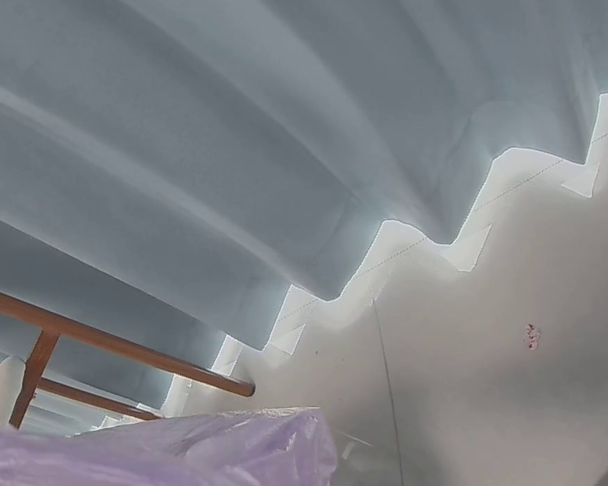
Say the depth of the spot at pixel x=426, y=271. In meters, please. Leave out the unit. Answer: 0.544
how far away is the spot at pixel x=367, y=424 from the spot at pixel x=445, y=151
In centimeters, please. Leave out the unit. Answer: 37.3
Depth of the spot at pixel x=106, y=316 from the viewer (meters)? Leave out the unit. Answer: 0.619
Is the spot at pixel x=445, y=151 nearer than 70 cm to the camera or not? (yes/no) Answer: Yes.
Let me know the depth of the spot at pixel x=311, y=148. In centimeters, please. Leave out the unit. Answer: 48.6
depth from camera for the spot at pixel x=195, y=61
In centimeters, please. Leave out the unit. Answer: 39.5
